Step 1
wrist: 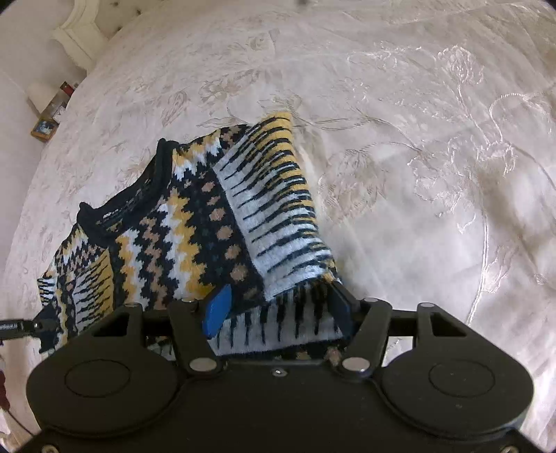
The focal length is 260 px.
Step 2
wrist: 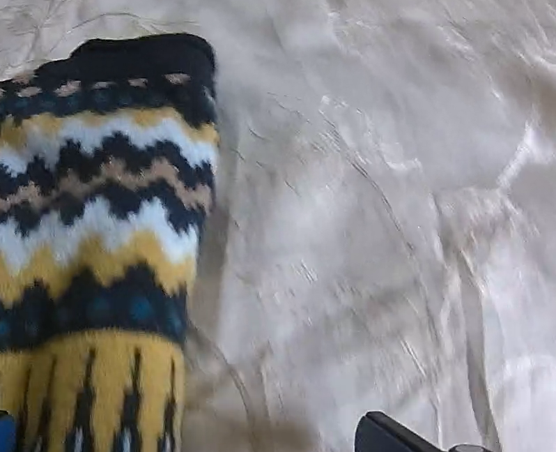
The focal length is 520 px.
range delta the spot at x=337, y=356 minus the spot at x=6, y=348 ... 0.8 inches
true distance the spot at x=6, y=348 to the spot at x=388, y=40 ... 8.5 inches
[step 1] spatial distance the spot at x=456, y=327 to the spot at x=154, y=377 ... 3.6 inches
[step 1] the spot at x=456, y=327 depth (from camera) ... 2.7 inches
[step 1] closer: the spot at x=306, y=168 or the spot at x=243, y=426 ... the spot at x=243, y=426
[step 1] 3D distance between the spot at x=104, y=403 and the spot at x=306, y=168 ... 7.1 inches
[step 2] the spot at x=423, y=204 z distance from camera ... 7.7 inches
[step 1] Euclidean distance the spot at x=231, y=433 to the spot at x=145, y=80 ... 21.6 inches
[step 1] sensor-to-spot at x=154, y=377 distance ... 1.9 inches
